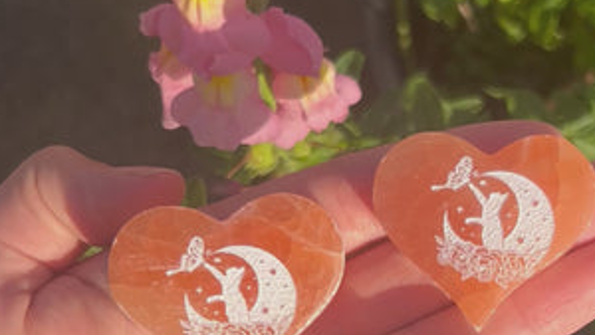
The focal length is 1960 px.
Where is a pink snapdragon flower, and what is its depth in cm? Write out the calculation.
Pixel: (229, 72)
Endpoints: (155, 80), (322, 58)
Size in pixels = √((322 − 155)² + (80 − 58)²) = 168 px
Actual size ≈ 4.6 cm
Depth = focal length × actual size / size in pixels = 1960 × 4.6 / 168 = 53.7 cm
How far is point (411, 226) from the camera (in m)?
0.566
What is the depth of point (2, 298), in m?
0.558
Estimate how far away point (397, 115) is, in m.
0.621
